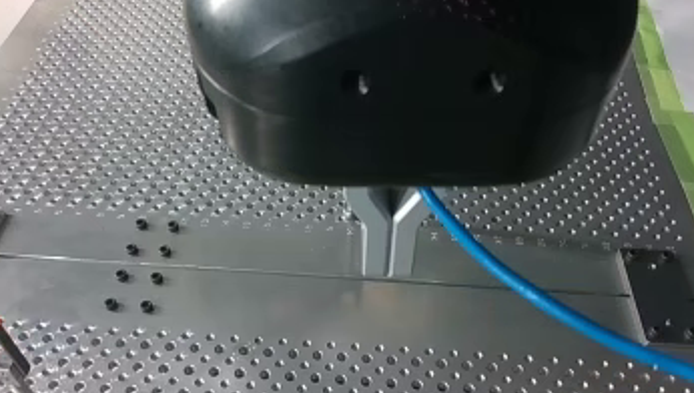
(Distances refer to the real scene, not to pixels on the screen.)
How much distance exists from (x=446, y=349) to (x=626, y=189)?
0.28 metres

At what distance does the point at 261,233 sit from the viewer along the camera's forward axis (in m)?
0.57

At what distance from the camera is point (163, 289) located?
20.70 inches

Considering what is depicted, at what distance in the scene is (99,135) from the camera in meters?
0.66

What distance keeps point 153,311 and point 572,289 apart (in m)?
0.36

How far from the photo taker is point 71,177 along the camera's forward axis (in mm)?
617

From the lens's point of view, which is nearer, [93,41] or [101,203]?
[101,203]

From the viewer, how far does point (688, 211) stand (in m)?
0.60

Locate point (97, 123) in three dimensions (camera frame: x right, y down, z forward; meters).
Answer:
(-0.274, -0.080, 0.676)

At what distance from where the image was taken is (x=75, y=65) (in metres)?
0.75

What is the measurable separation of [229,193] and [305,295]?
0.15 meters

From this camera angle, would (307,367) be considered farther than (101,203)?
No

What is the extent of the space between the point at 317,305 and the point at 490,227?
0.613ft

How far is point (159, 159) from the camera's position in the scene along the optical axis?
63.9cm

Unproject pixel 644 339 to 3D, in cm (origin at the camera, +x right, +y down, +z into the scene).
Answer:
(24.5, 11.8, 49.9)

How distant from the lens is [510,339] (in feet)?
1.64

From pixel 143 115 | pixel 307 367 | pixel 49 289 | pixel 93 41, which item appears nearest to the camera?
pixel 307 367

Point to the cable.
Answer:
(554, 307)
